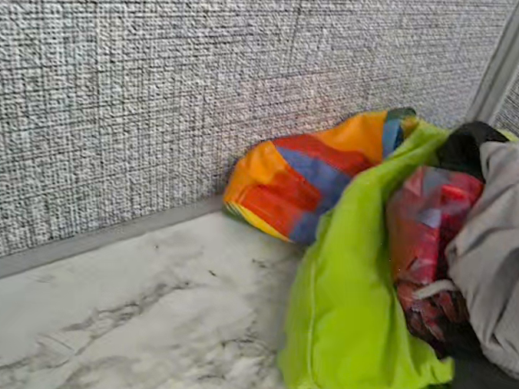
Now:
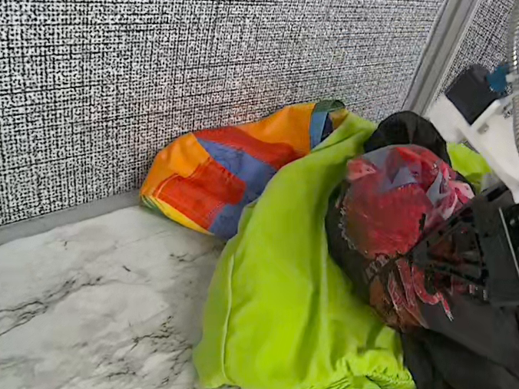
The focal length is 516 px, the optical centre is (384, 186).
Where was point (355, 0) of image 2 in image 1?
[427, 7]
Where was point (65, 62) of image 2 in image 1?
[159, 74]
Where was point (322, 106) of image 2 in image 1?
[395, 114]
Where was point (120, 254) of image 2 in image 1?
[206, 259]
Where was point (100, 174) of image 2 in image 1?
[185, 181]
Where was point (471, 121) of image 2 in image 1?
moved
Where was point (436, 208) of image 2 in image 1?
moved
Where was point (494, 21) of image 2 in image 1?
out of view
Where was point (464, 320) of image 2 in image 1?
moved
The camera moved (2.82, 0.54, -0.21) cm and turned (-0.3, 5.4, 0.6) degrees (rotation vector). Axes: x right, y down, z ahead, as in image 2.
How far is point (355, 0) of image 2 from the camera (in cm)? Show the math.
Same point in image 1: (427, 7)
Lens distortion: small, but non-square pixels can throw off triangulation
Estimated depth ≈ 64.2 cm
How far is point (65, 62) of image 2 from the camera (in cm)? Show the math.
Same point in image 1: (159, 74)
Lens distortion: small, but non-square pixels can throw off triangulation
Estimated depth ≈ 42.7 cm
